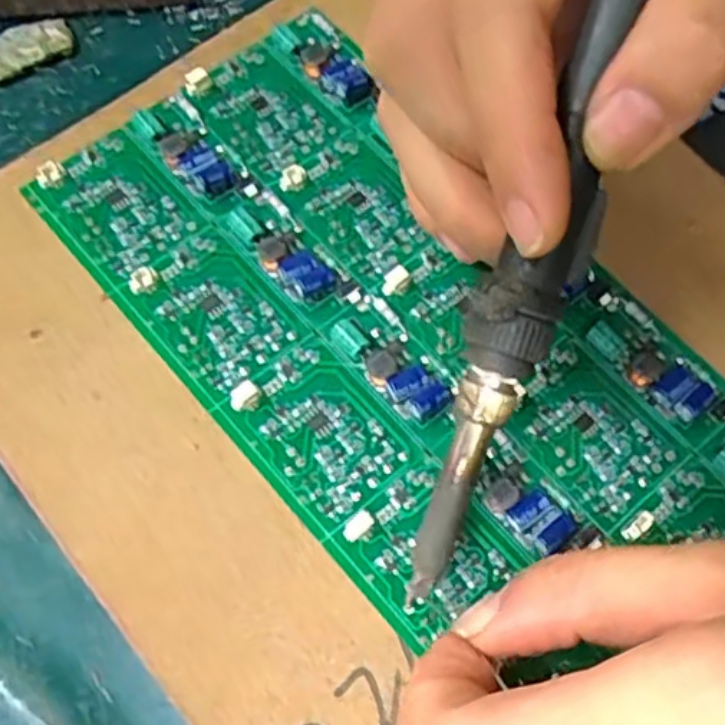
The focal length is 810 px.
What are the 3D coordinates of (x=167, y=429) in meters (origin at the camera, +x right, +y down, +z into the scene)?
(-0.052, 0.019, 0.225)

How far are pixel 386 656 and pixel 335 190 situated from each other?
129 millimetres

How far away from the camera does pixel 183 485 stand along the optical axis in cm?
21.8

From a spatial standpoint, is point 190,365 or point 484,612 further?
point 190,365

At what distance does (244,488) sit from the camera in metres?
0.216

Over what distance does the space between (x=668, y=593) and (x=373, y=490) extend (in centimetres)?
7.8

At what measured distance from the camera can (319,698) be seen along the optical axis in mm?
192

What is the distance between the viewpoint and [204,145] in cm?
24.4

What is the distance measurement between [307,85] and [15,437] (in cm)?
13.1

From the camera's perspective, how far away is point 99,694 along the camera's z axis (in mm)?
213

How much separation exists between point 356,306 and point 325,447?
0.040 m

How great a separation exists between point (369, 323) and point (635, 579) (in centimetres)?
10.1

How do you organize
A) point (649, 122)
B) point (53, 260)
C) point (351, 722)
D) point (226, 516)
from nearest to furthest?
point (649, 122) < point (351, 722) < point (226, 516) < point (53, 260)

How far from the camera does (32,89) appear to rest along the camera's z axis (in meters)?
0.301

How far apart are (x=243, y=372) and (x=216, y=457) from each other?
0.96 inches

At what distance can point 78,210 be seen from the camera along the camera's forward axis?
24.1cm

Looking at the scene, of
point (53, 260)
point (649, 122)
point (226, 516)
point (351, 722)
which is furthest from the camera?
point (53, 260)

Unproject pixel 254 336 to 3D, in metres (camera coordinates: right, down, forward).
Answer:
(-0.028, -0.006, 0.220)

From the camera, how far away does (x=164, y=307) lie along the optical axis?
8.85 inches

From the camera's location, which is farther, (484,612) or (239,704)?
(239,704)

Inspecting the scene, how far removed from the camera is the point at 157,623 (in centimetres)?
20.3

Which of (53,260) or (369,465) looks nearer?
(369,465)

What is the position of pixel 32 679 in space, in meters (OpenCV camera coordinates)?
(-0.084, 0.082, 0.216)
